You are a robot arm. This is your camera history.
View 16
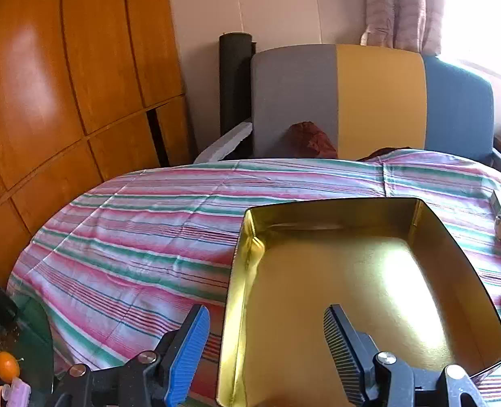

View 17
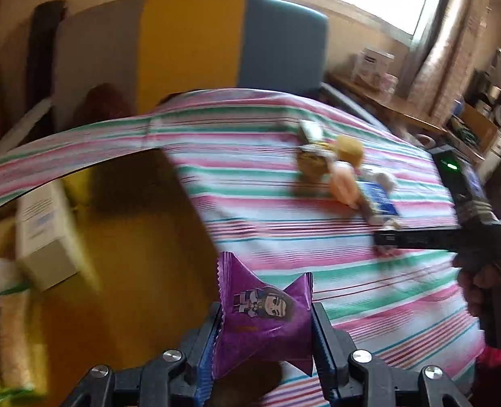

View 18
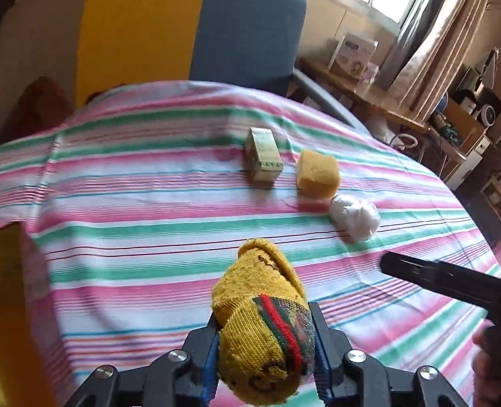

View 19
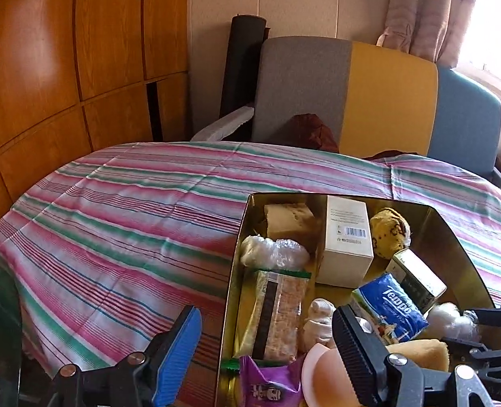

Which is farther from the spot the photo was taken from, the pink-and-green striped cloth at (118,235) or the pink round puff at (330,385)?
pink-and-green striped cloth

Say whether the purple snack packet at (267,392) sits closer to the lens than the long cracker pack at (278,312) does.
yes

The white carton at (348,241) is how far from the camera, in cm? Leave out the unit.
23.3

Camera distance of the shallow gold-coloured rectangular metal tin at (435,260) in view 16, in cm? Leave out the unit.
27.3

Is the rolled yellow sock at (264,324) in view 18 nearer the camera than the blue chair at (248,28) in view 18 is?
yes

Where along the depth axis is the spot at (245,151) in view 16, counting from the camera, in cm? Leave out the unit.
116.4

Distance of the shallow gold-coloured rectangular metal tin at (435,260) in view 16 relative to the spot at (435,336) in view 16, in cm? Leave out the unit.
12.3

